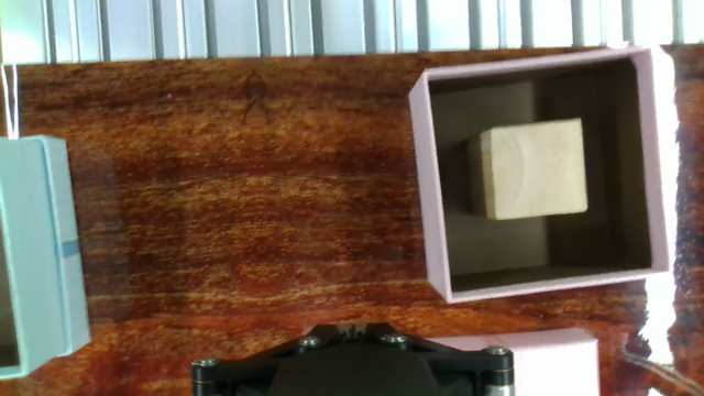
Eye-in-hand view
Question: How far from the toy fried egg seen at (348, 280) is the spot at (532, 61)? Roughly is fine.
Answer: no toy fried egg in view

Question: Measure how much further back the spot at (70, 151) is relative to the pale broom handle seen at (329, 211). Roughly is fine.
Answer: pale broom handle not visible

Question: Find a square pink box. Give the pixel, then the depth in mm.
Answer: (428, 188), 344 millimetres

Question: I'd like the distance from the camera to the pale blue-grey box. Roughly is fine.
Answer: 333 millimetres

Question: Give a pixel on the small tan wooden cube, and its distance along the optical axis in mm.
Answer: (532, 168), 325 millimetres

